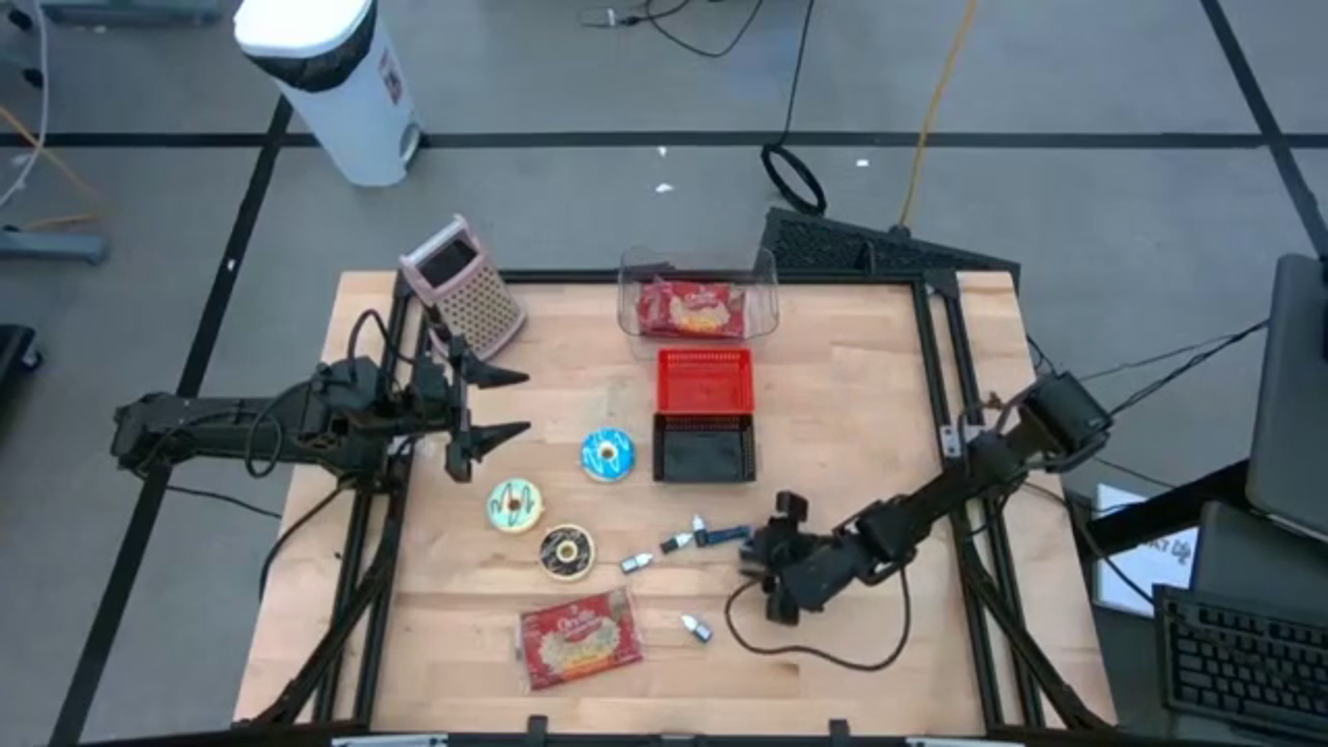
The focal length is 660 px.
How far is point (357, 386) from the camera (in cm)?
71.8
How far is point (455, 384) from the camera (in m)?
0.83
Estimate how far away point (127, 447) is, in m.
0.81
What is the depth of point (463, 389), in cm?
82.7
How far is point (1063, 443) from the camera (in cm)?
66.7
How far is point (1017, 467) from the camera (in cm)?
66.6
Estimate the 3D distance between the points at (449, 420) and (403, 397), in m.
0.06
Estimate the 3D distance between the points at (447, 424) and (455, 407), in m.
0.02
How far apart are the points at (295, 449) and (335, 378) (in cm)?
23.6
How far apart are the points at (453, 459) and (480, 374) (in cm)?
12.2
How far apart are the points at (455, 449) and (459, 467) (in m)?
0.02
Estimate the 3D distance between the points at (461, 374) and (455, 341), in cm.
4.3
